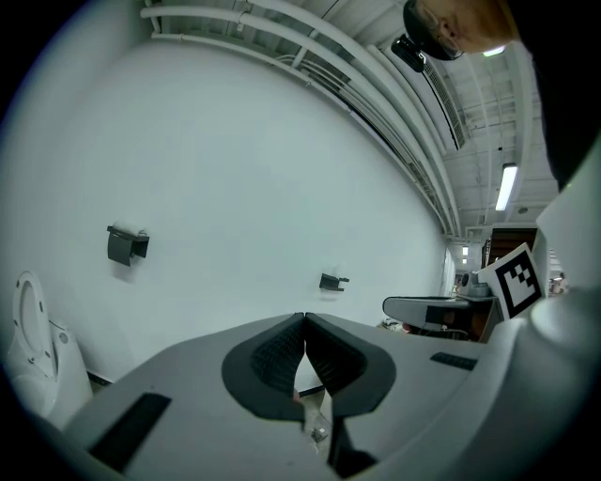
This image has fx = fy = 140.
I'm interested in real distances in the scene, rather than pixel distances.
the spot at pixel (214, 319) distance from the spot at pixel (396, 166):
224.1 centimetres
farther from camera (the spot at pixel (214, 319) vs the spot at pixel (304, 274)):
The spot at pixel (304, 274)
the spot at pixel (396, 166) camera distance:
144.6 centimetres
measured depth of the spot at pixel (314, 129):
85.5 centimetres
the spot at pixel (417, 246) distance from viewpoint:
174.4 centimetres
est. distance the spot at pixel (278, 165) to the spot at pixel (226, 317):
86.0 centimetres
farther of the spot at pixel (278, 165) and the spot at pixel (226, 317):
The spot at pixel (278, 165)
